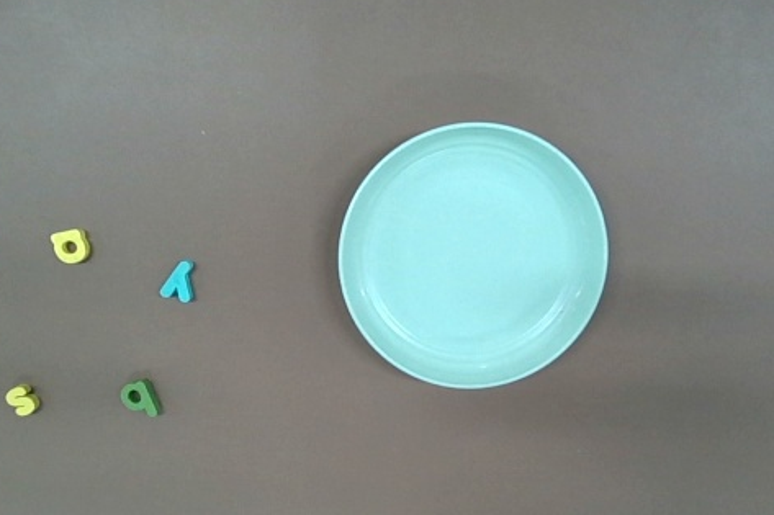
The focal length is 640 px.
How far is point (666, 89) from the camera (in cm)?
45.7
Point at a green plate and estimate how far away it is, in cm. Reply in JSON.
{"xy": [475, 255], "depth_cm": 48.7}
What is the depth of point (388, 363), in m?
0.517
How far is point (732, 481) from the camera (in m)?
0.541
